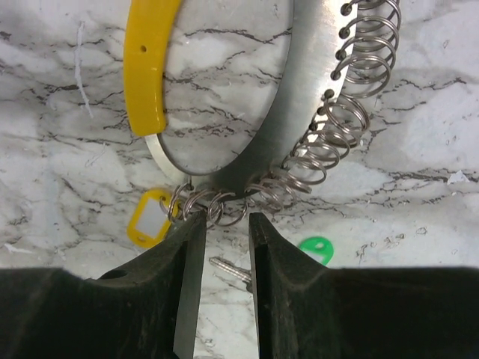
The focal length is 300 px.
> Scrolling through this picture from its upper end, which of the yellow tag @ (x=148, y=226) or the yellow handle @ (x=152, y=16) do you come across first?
The yellow handle.
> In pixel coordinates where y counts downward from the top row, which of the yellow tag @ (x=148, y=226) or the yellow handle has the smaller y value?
The yellow handle.
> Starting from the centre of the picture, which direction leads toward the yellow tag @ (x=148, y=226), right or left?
Left.
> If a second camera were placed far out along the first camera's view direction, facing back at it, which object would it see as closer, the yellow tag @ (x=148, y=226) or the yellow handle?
The yellow tag.
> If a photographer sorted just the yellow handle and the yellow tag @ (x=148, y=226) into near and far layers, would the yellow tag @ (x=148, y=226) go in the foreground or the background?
The background.
